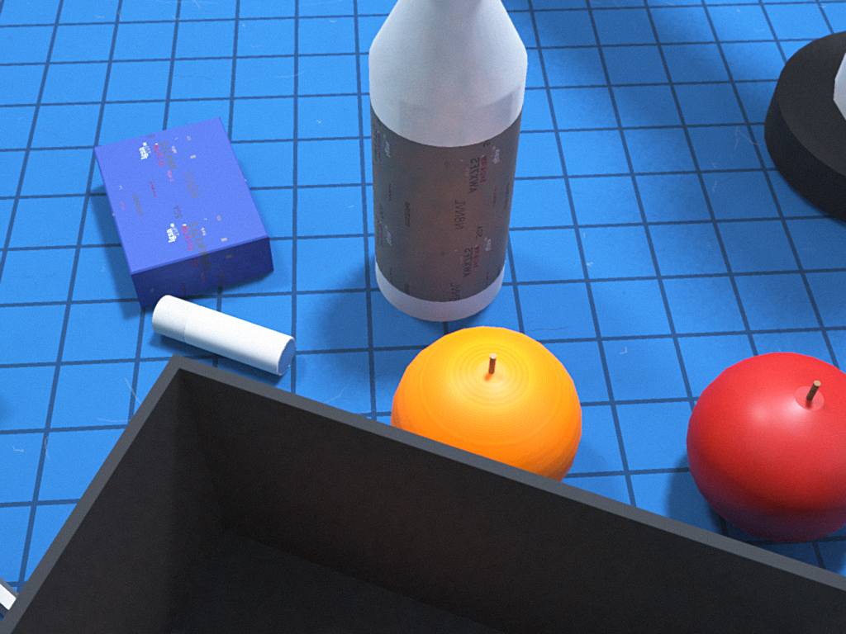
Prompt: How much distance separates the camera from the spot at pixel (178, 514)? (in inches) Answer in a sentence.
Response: The distance from the camera to the spot at pixel (178, 514) is 15.3 inches.

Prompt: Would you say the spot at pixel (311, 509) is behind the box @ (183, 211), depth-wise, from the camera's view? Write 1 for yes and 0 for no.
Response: 0

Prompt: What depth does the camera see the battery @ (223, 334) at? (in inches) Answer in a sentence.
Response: The distance between the lens and the battery @ (223, 334) is 19.2 inches.

